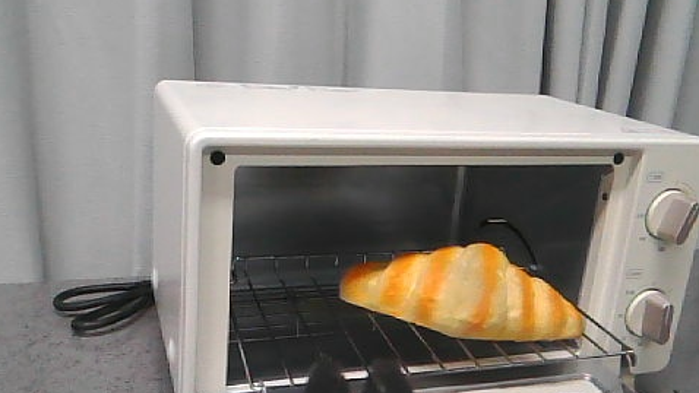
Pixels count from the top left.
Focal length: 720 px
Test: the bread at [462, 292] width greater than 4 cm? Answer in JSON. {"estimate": true}
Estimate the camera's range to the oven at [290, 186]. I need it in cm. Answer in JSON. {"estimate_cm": 59.9}
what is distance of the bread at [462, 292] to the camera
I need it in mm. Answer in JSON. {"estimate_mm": 439}
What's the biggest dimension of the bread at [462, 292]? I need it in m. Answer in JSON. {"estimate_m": 0.139}
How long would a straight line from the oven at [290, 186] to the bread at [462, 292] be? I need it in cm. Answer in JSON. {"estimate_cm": 21.2}
